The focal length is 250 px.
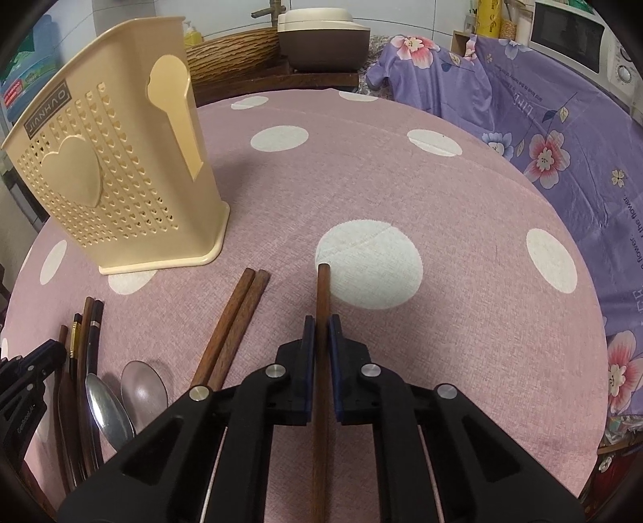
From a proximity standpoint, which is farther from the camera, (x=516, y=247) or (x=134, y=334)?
(x=516, y=247)

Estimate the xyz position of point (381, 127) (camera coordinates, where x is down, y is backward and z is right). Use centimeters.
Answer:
(-16.7, -27.2, 7.7)

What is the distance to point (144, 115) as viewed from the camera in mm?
74

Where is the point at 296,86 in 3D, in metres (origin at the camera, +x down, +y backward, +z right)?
(-0.445, -0.519, -0.062)

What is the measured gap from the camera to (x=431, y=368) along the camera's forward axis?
0.113 m

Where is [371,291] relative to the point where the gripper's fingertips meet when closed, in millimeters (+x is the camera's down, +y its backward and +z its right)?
(-18, -14, 29)

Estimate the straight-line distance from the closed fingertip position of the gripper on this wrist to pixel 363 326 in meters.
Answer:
0.022

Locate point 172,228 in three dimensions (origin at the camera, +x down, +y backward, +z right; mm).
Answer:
(-20, -131, -91)

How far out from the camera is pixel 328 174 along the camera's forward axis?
0.694 ft

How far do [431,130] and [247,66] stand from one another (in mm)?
578

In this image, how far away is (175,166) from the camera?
0.348 ft

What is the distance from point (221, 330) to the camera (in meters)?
0.126

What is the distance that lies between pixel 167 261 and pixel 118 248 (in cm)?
4.4

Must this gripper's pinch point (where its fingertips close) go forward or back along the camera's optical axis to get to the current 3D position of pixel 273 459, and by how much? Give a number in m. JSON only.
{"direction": "back", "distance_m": 0.040}

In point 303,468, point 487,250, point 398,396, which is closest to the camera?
point 398,396

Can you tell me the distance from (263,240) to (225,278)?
1.49 inches

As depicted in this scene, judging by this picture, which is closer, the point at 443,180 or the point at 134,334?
the point at 134,334

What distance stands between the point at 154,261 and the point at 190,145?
0.296 ft

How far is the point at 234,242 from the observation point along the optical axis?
0.556 ft

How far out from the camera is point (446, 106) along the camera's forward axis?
48.1 centimetres

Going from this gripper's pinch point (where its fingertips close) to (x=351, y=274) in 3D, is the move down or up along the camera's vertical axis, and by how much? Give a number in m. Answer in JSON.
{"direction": "up", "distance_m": 0.028}

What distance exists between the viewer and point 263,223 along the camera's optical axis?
0.587 ft

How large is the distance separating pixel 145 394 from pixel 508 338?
0.226m

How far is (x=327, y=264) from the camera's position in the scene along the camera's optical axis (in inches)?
5.99

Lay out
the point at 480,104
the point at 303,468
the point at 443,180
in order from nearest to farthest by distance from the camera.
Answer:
the point at 303,468, the point at 443,180, the point at 480,104

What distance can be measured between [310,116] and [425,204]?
21.6cm
